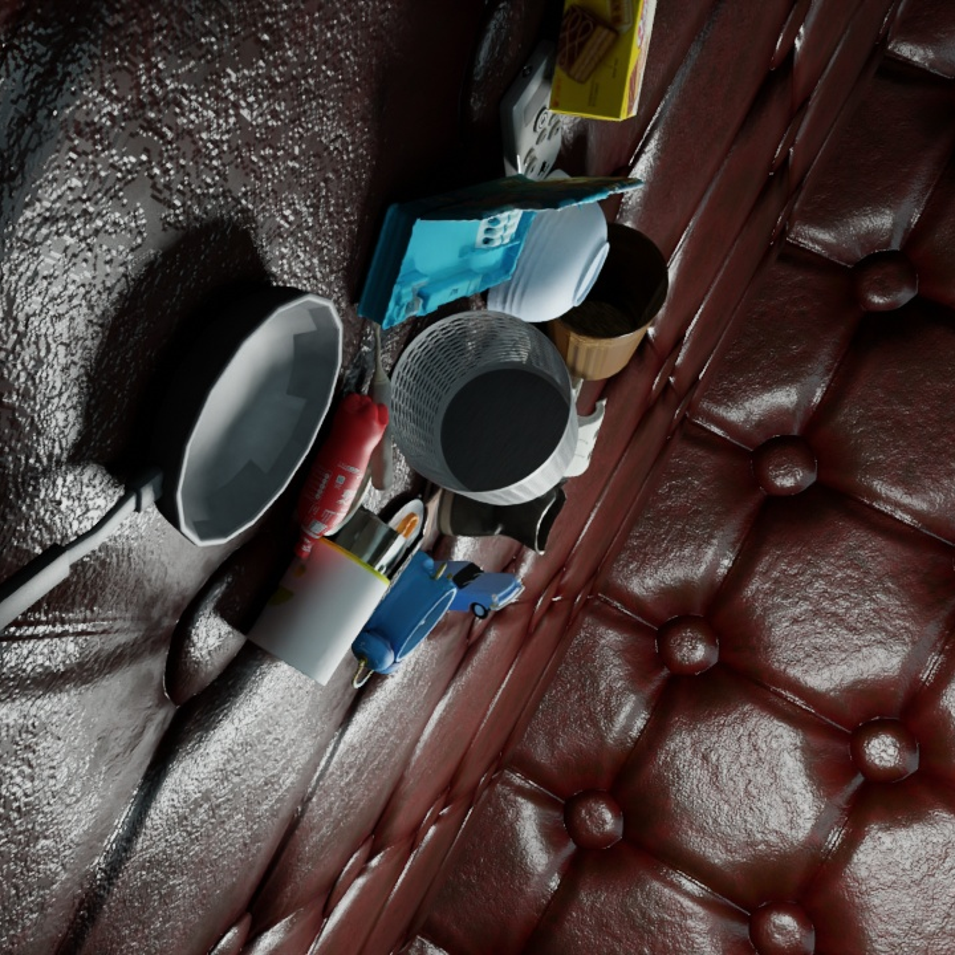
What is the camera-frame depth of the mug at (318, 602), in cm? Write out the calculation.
Edges: (352, 554), (283, 662)
Real size parallel to the image plane ≈ 11.0 cm
Apparent size = sqrt((352 - 283)^2 + (662 - 554)^2) = 128 px
Focal length ≈ 1220 px
Distance = focal length * real size / apparent size = 1220 * 11.0 / 128 = 104.8 cm
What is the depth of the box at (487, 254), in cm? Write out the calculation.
Edges: (365, 279), (642, 182)
Real size parallel to the image plane ≈ 22.9 cm
Apparent size = sqrt((642 - 365)^2 + (279 - 182)^2) = 293 px
Distance = focal length * real size / apparent size = 1220 * 22.9 / 293 = 95.4 cm
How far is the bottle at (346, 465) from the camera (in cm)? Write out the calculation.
Edges: (369, 396), (300, 558)
Real size parallel to the image plane ≈ 14.3 cm
Apparent size = sqrt((369 - 300)^2 + (558 - 396)^2) = 176 px
Distance = focal length * real size / apparent size = 1220 * 14.3 / 176 = 99.1 cm
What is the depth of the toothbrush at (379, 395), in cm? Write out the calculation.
Edges: (379, 324), (381, 491)
Real size parallel to the image plane ≈ 13.8 cm
Apparent size = sqrt((381 - 379)^2 + (491 - 324)^2) = 167 px
Distance = focal length * real size / apparent size = 1220 * 13.8 / 167 = 100.8 cm
